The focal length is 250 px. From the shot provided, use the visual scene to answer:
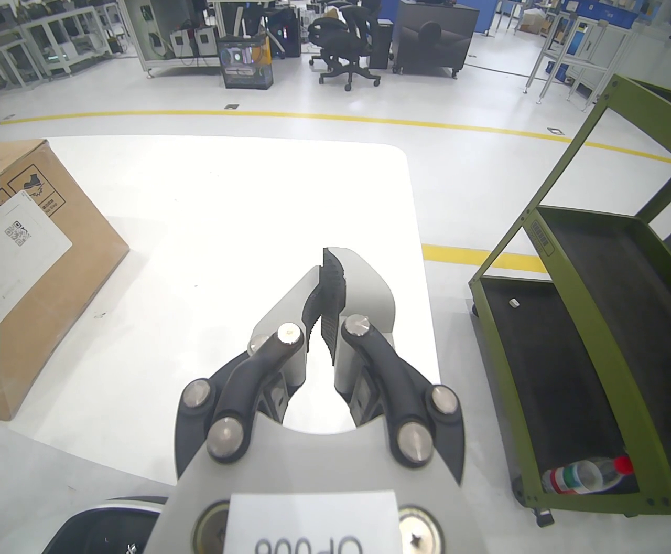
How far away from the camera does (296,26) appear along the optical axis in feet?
9.888

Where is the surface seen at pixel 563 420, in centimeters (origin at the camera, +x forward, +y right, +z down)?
(63.9, 67.6, 42.7)

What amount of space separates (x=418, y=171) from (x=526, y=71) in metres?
3.245

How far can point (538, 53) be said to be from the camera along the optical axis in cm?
358.7

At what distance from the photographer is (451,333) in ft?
3.059

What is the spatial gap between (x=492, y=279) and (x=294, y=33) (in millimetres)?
3878

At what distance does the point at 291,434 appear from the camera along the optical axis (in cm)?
6.1

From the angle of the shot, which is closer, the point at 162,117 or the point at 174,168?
the point at 174,168

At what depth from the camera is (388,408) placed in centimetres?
6.5

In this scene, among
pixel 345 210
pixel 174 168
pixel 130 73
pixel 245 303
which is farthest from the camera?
pixel 130 73

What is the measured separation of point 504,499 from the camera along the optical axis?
2.046ft

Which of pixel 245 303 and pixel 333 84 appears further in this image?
pixel 333 84

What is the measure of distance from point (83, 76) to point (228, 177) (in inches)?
188.98

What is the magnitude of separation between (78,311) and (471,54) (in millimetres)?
5015

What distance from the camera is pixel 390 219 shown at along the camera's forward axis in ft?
1.284

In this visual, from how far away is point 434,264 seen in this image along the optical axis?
1.139 m

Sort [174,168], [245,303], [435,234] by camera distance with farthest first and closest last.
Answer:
1. [435,234]
2. [174,168]
3. [245,303]

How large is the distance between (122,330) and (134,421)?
0.107 metres

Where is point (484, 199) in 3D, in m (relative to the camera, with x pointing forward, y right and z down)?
(1.433, 0.941, -0.408)

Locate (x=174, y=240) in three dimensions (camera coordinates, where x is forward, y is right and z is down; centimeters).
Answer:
(37.1, -22.3, -4.2)

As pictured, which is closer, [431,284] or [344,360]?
[344,360]

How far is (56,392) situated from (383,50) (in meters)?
3.564

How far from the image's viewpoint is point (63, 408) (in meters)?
0.231
